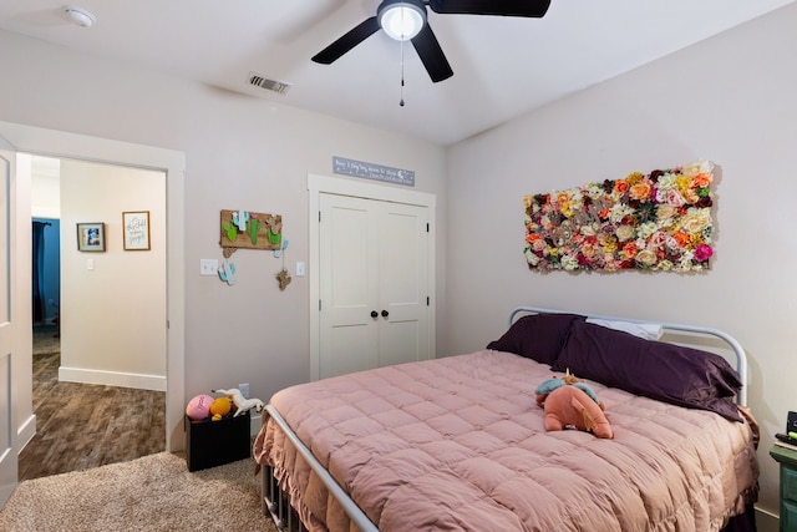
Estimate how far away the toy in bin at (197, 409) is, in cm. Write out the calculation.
Opposite edges: (186, 408), (210, 408)
Physical span ≈ 15.8 cm
Apparent span = 210 - 186 = 24 px
Focal length ≈ 380 px
Depth = focal length · physical span / apparent span = 380 · 15.8 / 24 = 250.2 cm
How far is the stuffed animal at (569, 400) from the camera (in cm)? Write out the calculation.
Opposite edges: (536, 387), (613, 437)
Physical span ≈ 38.3 cm
Apparent span = √((613 - 536)² + (437 - 387)²) = 92 px
Depth = focal length · physical span / apparent span = 380 · 38.3 / 92 = 158.2 cm
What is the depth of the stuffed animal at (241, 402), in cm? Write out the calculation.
Opposite edges: (213, 389), (260, 412)
Physical span ≈ 35.8 cm
Apparent span = √((260 - 213)² + (412 - 389)²) = 52 px
Depth = focal length · physical span / apparent span = 380 · 35.8 / 52 = 261.6 cm
